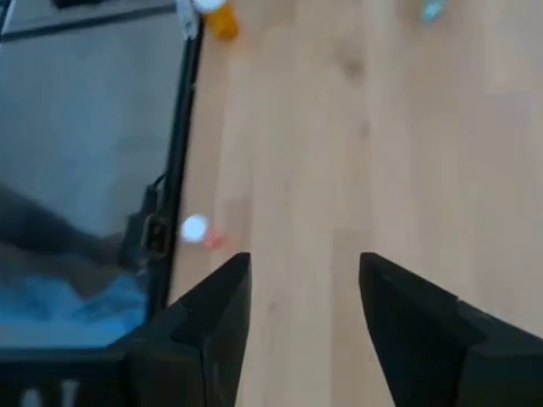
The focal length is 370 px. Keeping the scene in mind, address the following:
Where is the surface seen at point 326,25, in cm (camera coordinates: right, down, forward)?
(7.6, -24.5, 50.2)

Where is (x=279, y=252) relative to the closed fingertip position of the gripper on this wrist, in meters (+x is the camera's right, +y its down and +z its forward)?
(-0.003, 0.037, 0.310)

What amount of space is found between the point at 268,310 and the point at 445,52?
374 mm

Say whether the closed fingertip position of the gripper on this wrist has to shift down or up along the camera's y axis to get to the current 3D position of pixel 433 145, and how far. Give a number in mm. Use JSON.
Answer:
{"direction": "up", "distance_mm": 84}

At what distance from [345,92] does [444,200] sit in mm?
180

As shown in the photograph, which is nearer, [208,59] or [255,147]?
[255,147]

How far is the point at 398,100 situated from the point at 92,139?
1.108 metres

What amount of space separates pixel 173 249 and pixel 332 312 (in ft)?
0.679

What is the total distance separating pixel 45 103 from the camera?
54.63 inches

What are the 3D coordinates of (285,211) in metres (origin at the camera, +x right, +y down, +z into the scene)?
(0.017, 0.010, 0.432)

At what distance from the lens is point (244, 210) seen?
1.463 ft

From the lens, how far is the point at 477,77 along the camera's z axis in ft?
1.386

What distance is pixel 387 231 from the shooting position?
1.294 feet

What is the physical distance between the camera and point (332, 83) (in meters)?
0.470

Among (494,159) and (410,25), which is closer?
(494,159)

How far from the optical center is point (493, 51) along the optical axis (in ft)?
1.403

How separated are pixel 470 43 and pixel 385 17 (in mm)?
113

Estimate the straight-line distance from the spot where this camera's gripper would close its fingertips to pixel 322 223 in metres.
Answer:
0.311

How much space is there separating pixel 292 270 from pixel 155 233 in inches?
6.47

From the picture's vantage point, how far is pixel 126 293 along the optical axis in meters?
0.452

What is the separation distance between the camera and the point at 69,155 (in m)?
1.261

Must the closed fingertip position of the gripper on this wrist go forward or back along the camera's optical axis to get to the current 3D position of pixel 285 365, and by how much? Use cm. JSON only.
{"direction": "forward", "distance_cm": 27.0}

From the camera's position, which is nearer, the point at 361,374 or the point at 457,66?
the point at 361,374

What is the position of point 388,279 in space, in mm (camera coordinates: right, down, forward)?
(29, 19, 89)

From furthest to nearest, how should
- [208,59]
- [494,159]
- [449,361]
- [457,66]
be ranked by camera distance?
[208,59] → [457,66] → [494,159] → [449,361]

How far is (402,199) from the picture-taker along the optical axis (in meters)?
0.401

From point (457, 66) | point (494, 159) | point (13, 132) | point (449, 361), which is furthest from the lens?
point (13, 132)
